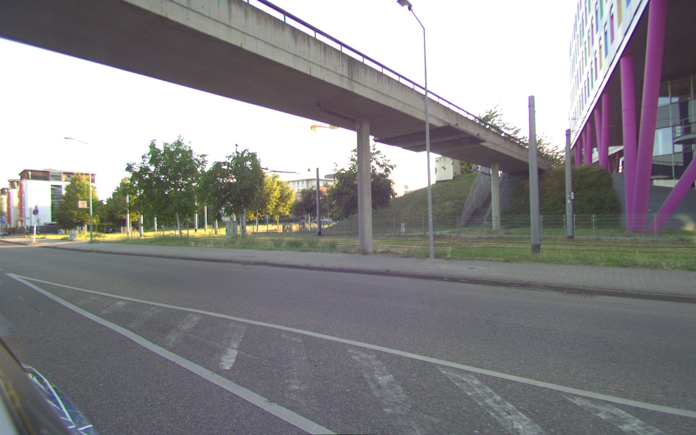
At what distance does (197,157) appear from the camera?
2867 centimetres

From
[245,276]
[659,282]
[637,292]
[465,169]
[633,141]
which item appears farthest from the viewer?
[465,169]

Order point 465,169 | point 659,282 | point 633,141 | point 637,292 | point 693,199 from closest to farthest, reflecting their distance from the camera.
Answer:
1. point 637,292
2. point 659,282
3. point 633,141
4. point 693,199
5. point 465,169

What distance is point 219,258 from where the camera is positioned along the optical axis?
15665mm

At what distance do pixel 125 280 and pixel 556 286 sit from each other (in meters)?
10.6

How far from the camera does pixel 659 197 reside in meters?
28.4

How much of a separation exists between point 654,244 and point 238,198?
72.1ft

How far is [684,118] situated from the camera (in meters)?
23.4

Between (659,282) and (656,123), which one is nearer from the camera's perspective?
(659,282)

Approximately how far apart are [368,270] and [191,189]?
18978mm

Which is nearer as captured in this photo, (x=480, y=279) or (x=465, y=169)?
(x=480, y=279)

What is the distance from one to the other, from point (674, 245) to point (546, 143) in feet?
167

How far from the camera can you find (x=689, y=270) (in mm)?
8861

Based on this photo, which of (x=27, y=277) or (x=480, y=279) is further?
(x=27, y=277)

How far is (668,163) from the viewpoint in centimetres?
2862

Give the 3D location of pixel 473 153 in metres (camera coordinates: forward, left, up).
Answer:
(25.97, -9.40, 4.36)

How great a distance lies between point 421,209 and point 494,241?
18912 millimetres

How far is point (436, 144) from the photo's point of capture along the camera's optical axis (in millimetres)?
22347

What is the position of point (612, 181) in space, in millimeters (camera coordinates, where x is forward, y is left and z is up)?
(31998, -23842, 2972)

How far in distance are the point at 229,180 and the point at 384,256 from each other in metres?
12.6

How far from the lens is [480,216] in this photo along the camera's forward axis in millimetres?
38212

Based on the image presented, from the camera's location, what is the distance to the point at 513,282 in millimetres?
8394

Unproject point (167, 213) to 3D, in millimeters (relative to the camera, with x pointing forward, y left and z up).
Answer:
(28465, 13810, 187)
